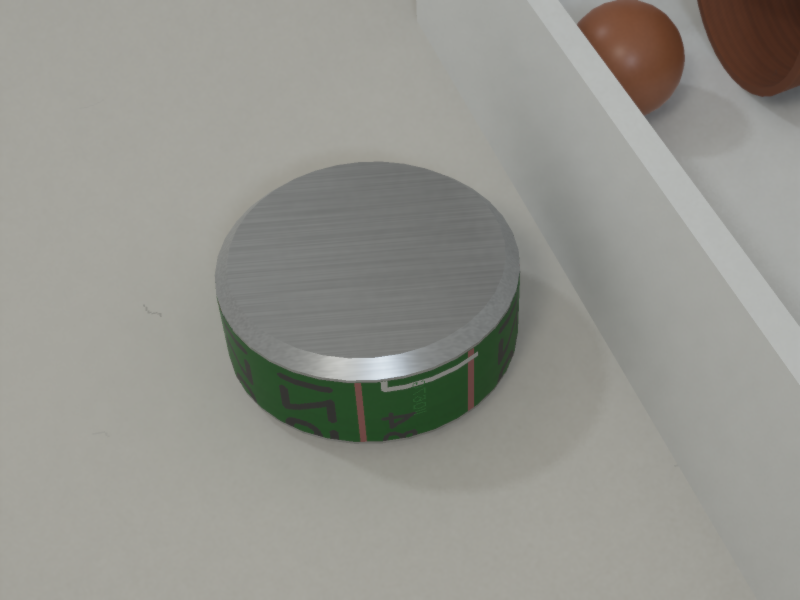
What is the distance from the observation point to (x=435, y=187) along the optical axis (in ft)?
1.21

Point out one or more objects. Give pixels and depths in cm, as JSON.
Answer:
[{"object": "ball", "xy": [637, 49], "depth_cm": 40.6}]

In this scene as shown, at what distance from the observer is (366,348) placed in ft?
1.07

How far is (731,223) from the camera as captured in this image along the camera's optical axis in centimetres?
39.8

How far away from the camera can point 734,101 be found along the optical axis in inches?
17.29

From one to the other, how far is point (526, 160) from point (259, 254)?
0.10 meters

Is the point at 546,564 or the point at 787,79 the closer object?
the point at 546,564

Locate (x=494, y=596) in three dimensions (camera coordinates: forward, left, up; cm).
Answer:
(31.5, -2.3, -7.4)

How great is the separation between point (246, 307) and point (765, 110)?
204 millimetres

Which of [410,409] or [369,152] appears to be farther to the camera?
[369,152]

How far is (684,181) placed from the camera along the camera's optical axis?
1.001ft

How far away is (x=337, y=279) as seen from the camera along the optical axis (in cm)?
34.3

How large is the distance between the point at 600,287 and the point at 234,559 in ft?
0.42

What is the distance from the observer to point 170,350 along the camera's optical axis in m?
0.38

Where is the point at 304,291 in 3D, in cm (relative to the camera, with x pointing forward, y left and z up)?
(34.1, 2.6, 0.2)

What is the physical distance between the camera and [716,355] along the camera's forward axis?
0.30m

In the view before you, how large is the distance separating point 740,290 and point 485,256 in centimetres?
8.5
